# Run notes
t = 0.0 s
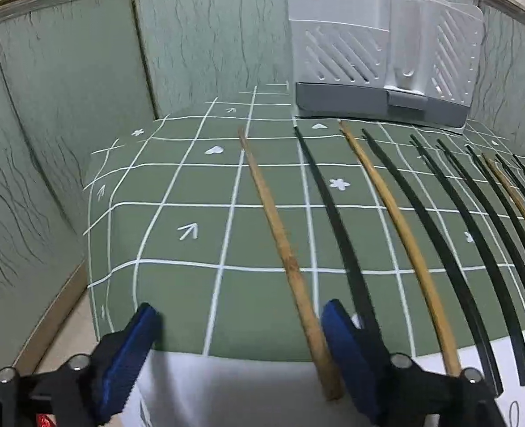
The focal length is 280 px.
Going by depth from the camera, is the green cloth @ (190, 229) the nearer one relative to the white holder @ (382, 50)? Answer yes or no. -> Yes.
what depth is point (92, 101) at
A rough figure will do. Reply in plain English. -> As far as I can tell, point (92, 101) is 550 mm from the camera.
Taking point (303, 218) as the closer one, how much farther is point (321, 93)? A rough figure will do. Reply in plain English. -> From the viewpoint, point (321, 93) is farther than point (303, 218) by approximately 100 mm.
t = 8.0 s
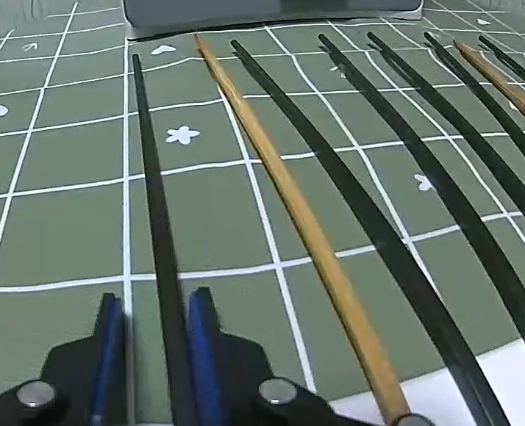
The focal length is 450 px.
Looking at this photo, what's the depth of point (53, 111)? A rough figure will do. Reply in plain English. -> The picture puts point (53, 111) at a depth of 210 mm.
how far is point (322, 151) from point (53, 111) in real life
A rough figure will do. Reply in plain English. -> As the crow flies, point (53, 111) to point (322, 151) is 136 mm.
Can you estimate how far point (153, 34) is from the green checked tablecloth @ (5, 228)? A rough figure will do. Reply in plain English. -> The vector from the green checked tablecloth @ (5, 228) to point (153, 34) has a length of 187 mm.
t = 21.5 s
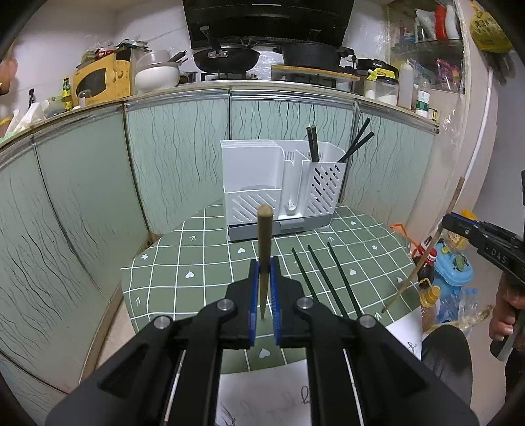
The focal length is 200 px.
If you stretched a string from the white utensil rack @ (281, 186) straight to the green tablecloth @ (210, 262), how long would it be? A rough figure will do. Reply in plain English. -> In the real scene, the white utensil rack @ (281, 186) and the green tablecloth @ (210, 262) are separated by 192 mm, point to point.
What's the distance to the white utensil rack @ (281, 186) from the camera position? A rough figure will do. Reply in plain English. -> The white utensil rack @ (281, 186) has a depth from the camera of 371 mm.
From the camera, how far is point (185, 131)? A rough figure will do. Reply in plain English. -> Measured from the camera, point (185, 131) is 662 mm away.
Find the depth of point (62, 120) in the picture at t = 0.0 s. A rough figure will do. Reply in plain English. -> The camera is separated from point (62, 120) in the picture at t = 0.0 s by 475 mm.
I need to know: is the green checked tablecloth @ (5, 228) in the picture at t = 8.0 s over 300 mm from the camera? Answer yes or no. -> No.
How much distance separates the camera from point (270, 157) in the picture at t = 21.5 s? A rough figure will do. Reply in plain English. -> The range from the camera to point (270, 157) in the picture at t = 21.5 s is 345 mm.
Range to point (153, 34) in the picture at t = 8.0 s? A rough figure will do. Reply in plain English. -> The scene depth at point (153, 34) in the picture at t = 8.0 s is 282 mm.
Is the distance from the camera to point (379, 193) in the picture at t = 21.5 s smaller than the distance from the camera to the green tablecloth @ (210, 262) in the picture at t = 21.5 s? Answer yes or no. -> No.
